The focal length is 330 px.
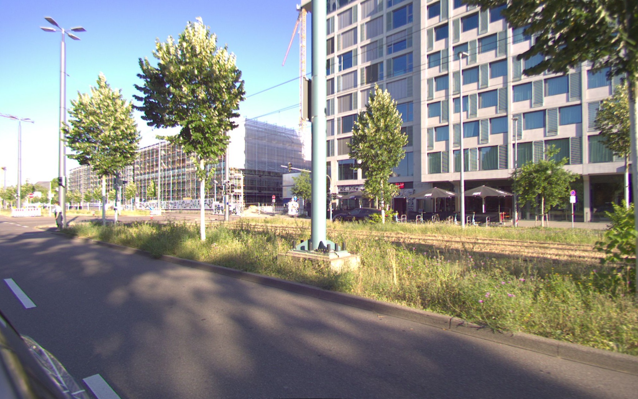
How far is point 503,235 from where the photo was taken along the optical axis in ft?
43.1

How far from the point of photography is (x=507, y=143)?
3281cm

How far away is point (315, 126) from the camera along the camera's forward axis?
693 cm

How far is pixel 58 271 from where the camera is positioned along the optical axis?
24.9 ft

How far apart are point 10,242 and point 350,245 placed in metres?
15.6

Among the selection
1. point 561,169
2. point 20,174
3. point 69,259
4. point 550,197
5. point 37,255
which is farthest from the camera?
point 20,174

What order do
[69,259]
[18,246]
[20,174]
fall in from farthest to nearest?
[20,174]
[18,246]
[69,259]

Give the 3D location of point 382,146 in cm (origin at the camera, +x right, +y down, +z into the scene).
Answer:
(383, -281, 1838)

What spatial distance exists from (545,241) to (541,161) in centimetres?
1645

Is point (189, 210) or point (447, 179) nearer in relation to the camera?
point (447, 179)

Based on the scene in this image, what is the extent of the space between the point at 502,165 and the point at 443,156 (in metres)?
6.15

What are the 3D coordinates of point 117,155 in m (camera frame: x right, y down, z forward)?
(-9.92, -2.12, 16.71)

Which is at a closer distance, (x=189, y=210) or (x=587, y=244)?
(x=587, y=244)

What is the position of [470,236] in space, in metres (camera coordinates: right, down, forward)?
(6.48, 1.53, 13.76)

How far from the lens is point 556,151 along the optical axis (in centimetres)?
2446

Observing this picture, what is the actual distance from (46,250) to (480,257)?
13.6 meters

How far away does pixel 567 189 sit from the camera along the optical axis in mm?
24321

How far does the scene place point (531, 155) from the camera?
104 feet

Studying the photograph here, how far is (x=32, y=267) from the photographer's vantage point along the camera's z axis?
810 cm

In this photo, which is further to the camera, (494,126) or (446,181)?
(446,181)

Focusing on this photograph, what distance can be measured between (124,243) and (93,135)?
8.28 metres

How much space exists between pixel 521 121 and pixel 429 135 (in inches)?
359

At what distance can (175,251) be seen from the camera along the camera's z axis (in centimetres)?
935
